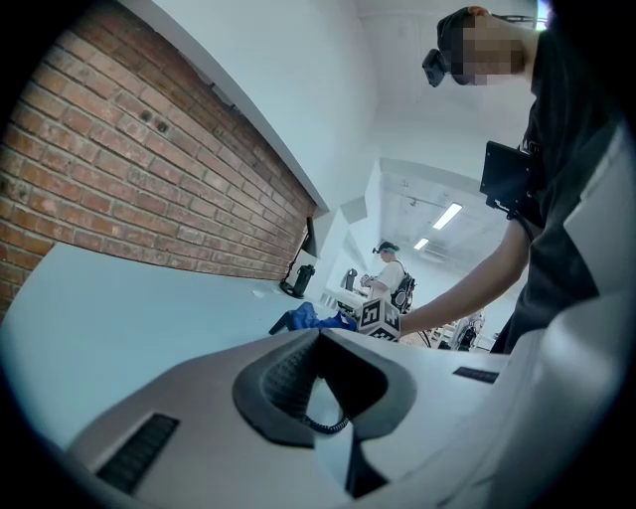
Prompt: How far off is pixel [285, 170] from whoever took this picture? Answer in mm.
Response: 803 mm.

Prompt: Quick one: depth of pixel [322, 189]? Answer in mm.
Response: 961 mm.

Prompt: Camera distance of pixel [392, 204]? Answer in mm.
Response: 3387 mm.

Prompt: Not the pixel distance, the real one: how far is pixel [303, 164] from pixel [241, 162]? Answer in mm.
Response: 313 mm.

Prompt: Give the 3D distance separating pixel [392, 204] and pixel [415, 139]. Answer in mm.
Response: 2446 mm.

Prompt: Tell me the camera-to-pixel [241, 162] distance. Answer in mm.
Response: 566 mm.

